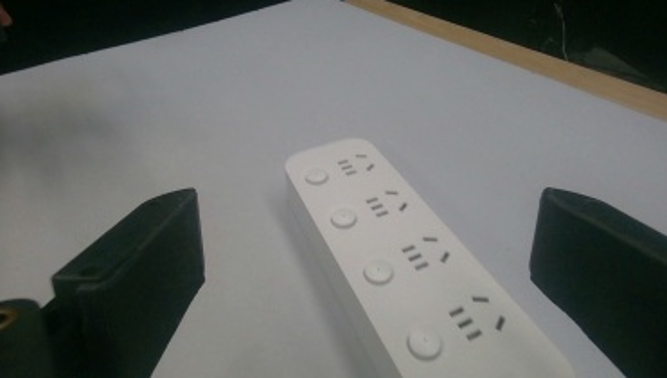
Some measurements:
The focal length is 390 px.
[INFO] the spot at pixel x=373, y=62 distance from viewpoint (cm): 45.8
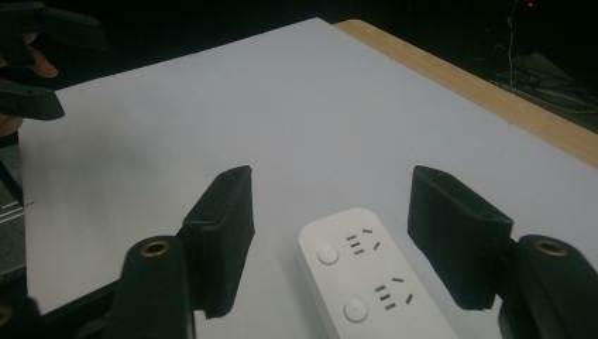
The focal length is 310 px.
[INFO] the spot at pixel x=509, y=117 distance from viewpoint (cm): 39.2
